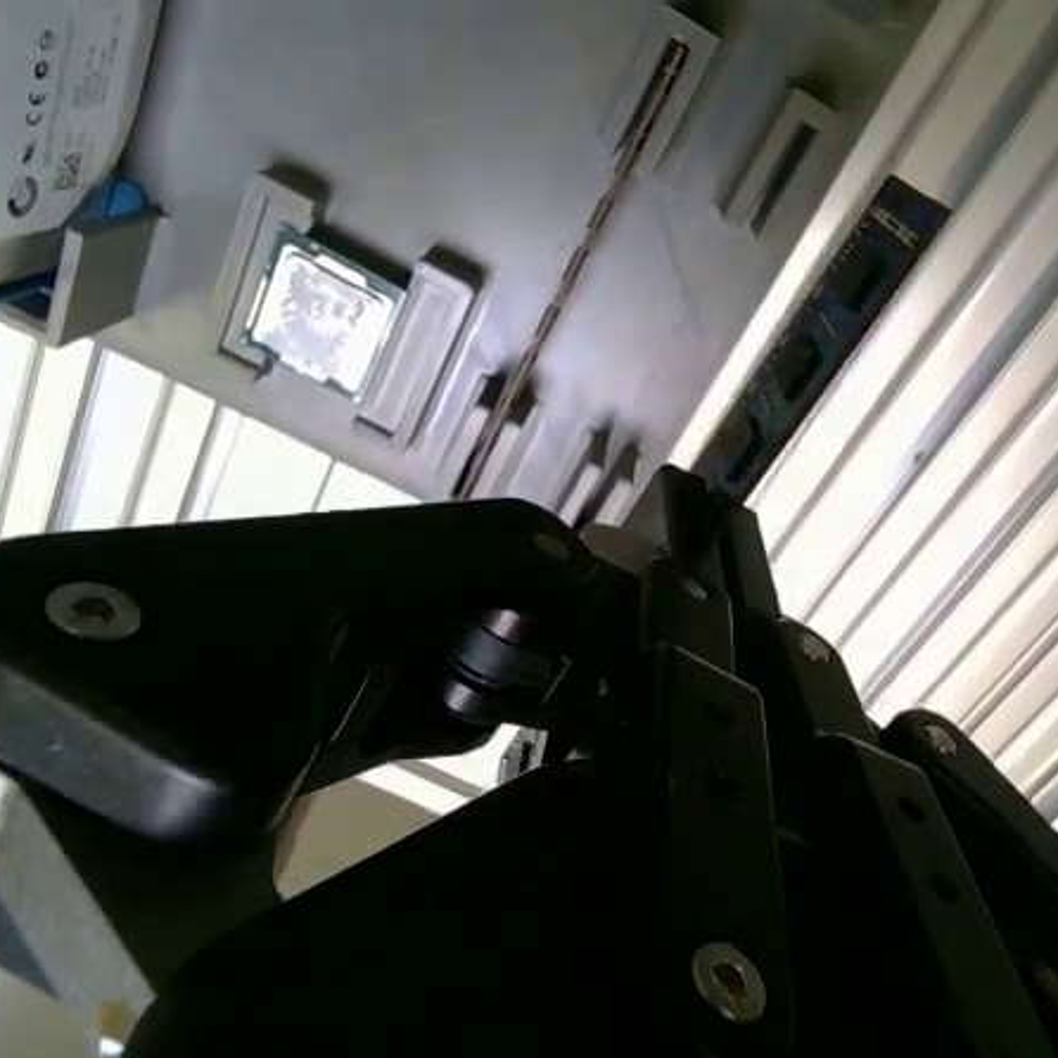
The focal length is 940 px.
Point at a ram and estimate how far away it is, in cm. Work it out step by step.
Location: (840, 321)
Edges: (714, 482), (921, 193)
Size in pixels = √((921 − 714)² + (482 − 193)²) = 355 px
Physical size ≈ 5.3 cm
Depth = focal length × physical size ÷ size in pixels = 940 × 5.3 ÷ 355 = 14.0 cm
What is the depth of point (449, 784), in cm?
36.9
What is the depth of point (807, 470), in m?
0.297
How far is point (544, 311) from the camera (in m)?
0.269
